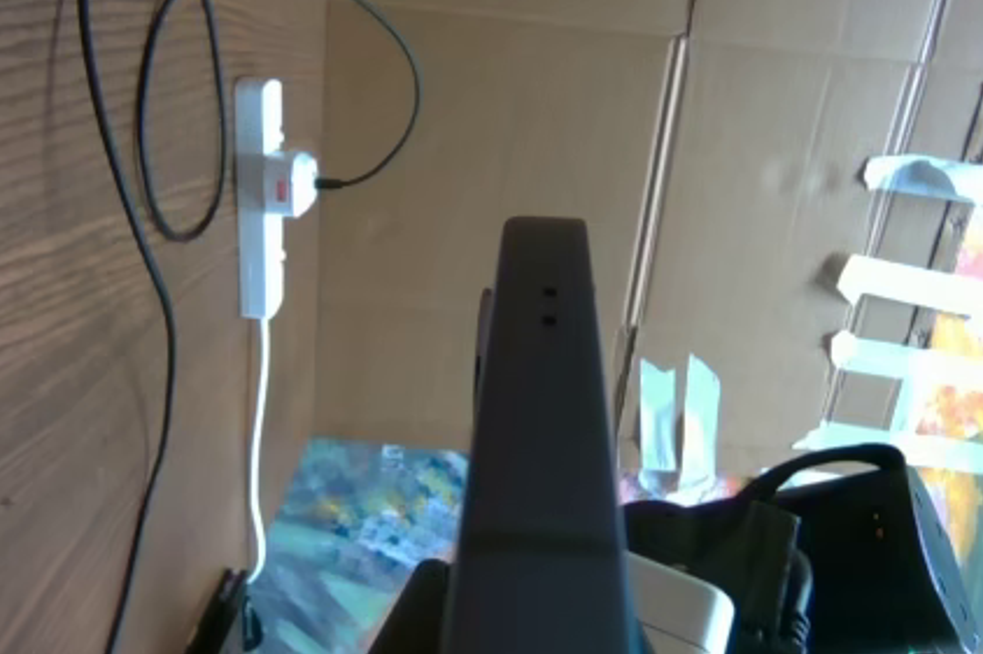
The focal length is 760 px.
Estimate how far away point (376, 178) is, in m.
0.988
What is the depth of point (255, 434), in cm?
74.9
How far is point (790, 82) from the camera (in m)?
0.944
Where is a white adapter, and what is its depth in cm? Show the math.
Position in the image: (276, 173)
Endpoints: (274, 80), (274, 313)
Size in the image = 313 - 80 = 233 px
Actual size ~ 20.4 cm
Distance from the camera = focal length * actual size / size in the image = 760 * 20.4 / 233 = 66.5 cm
